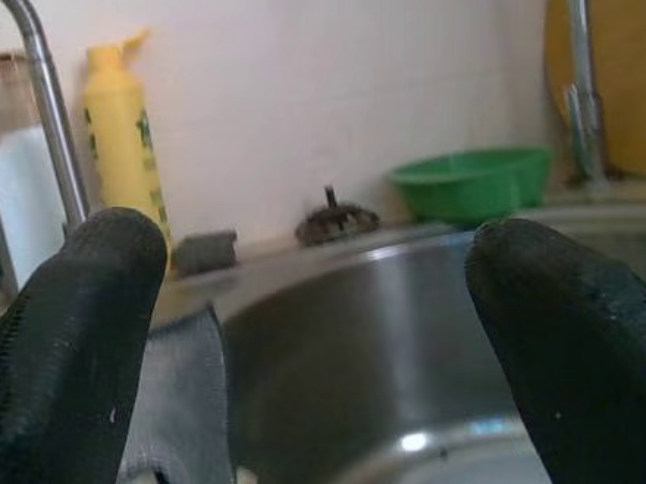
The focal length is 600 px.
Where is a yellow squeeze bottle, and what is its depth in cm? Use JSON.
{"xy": [124, 126], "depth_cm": 48.2}
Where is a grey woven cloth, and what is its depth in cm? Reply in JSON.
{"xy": [179, 409], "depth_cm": 31.2}
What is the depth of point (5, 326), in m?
0.066
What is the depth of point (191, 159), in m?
0.547
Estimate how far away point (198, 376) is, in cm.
35.2
